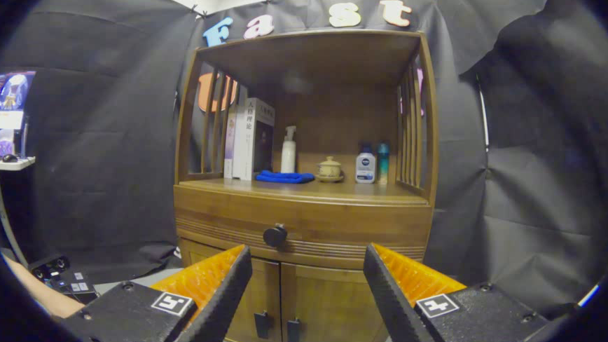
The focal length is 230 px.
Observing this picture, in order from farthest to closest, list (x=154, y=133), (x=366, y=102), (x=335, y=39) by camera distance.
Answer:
(x=154, y=133), (x=366, y=102), (x=335, y=39)

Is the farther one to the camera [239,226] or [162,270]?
[162,270]

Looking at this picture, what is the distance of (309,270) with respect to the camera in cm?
39.5

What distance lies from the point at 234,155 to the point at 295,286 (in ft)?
1.452

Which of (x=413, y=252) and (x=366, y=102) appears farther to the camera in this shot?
(x=366, y=102)

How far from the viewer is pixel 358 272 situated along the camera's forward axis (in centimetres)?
37.4

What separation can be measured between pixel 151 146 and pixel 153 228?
0.576 metres

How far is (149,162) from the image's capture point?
1090mm

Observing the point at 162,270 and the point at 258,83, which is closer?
the point at 258,83

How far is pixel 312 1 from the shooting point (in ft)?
3.259

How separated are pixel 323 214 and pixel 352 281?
167 mm

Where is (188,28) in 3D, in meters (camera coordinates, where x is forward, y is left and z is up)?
(1.177, 0.889, 1.201)

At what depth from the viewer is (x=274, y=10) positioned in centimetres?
106.7

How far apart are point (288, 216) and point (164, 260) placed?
1.340m

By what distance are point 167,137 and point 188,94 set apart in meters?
0.890

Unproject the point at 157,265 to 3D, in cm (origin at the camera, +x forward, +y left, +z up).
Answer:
(109.7, 95.7, -71.9)

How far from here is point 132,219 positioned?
3.275ft

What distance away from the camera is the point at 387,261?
0.400ft

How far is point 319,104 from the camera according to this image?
739 millimetres

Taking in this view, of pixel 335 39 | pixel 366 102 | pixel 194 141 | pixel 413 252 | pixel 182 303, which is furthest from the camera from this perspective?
pixel 194 141

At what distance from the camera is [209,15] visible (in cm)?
124.5

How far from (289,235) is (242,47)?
50.4 centimetres

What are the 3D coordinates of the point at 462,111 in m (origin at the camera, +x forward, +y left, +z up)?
(0.792, -0.710, 0.296)
